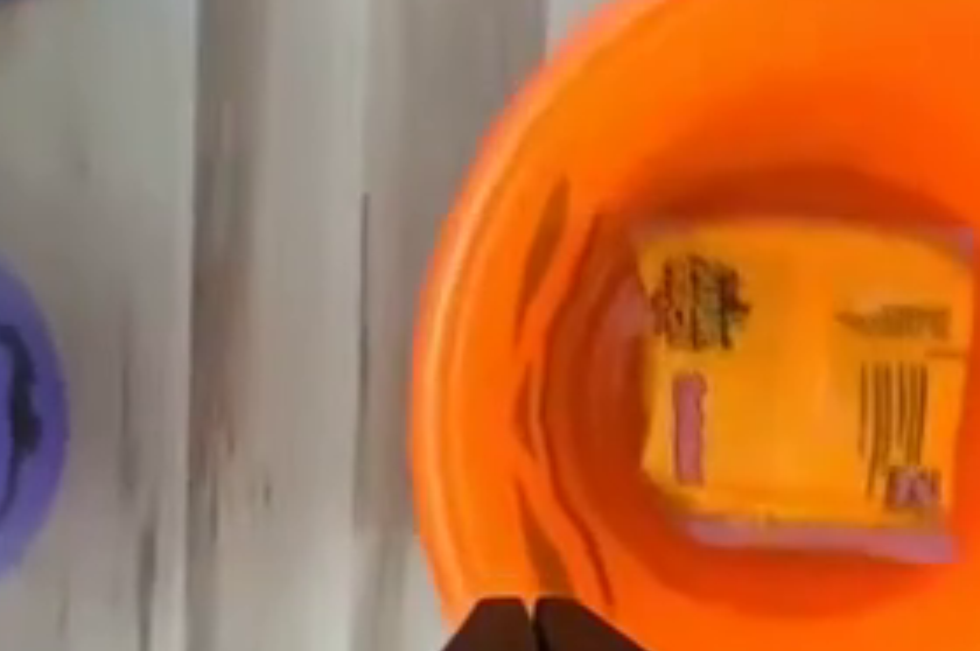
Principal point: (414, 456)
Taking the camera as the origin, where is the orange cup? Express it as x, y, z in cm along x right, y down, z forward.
9.0, -6.6, 18.6
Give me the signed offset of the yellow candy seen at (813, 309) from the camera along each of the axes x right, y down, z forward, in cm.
8.5, -3.2, 25.5
